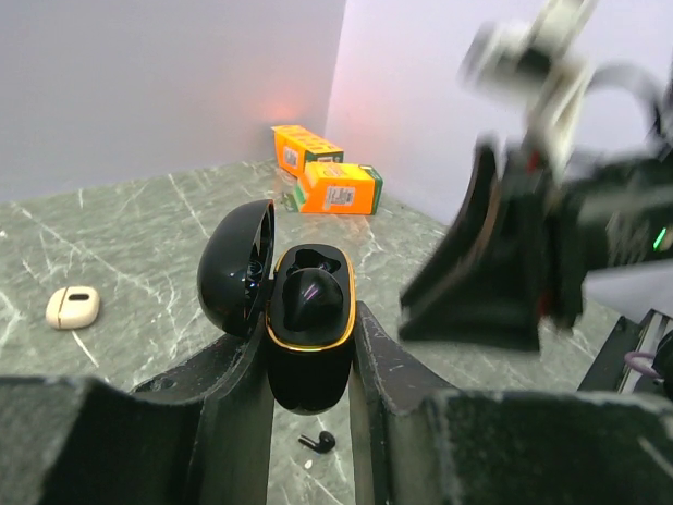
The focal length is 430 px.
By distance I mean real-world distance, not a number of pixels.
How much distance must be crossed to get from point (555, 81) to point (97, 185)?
0.69 meters

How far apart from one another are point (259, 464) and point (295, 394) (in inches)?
0.74

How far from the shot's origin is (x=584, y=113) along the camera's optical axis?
2.039ft

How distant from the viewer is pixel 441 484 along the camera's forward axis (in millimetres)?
33

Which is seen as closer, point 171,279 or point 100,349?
point 100,349

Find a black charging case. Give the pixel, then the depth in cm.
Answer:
(310, 321), 10.4 cm

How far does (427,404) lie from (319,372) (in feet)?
0.23

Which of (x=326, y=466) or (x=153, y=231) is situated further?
(x=153, y=231)

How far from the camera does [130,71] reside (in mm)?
644

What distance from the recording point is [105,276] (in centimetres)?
49.9

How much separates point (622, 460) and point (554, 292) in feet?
0.70

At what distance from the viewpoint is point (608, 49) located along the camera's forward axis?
1.909 feet

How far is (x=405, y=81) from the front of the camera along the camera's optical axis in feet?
2.65

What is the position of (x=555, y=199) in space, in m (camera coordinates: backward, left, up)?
(-0.197, -0.102, 0.024)

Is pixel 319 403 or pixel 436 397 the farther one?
pixel 319 403

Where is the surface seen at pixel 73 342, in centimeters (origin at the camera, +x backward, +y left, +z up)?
(-40.9, 25.6, -8.8)

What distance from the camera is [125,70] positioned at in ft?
2.09

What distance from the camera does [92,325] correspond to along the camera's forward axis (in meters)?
0.43
